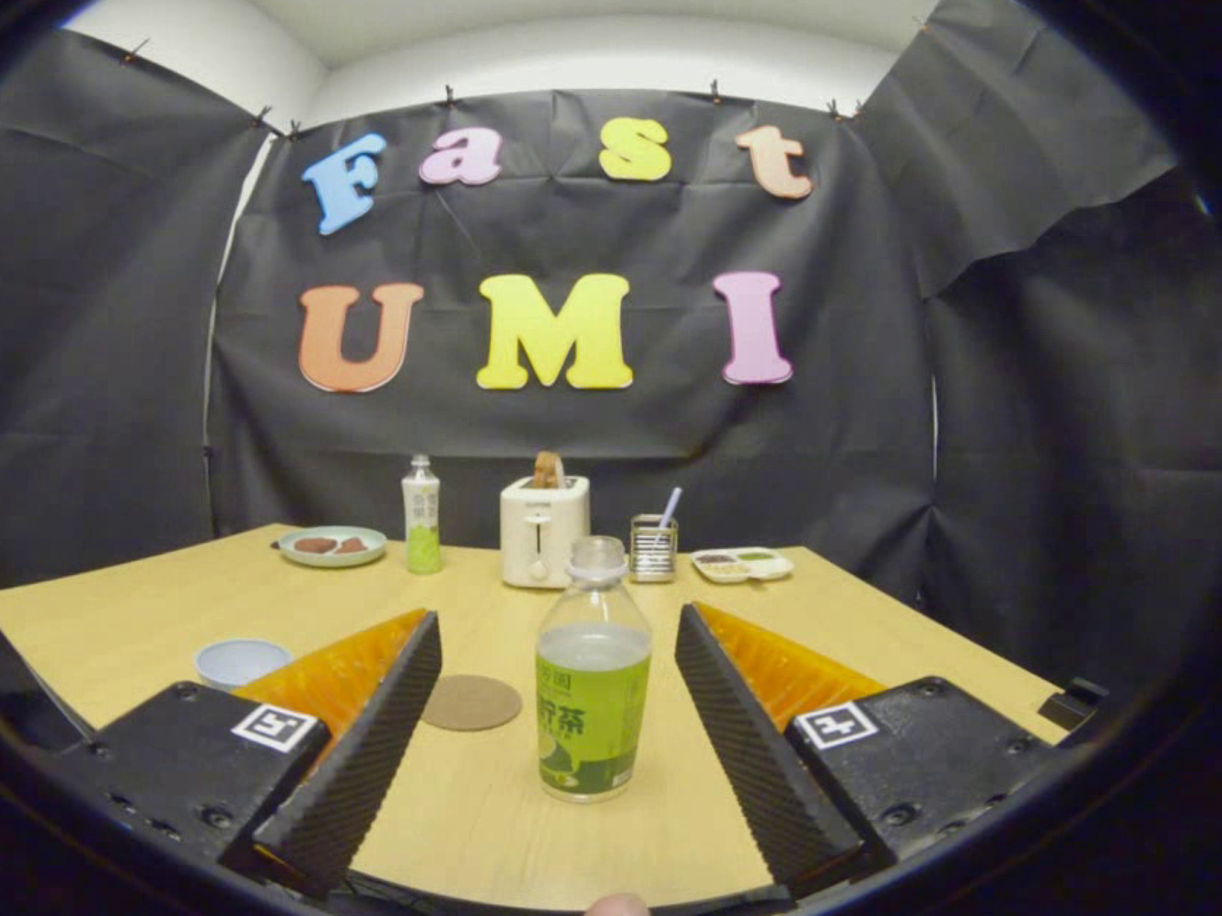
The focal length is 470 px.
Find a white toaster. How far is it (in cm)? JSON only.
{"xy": [544, 530], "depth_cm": 62.4}
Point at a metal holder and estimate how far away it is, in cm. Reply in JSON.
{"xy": [654, 546], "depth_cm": 66.4}
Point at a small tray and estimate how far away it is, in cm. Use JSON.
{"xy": [742, 562], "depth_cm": 64.5}
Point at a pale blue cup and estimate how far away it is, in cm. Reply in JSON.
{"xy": [241, 660], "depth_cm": 25.4}
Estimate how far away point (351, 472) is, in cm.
94.6
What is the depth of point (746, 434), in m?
0.897
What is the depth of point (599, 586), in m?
0.192
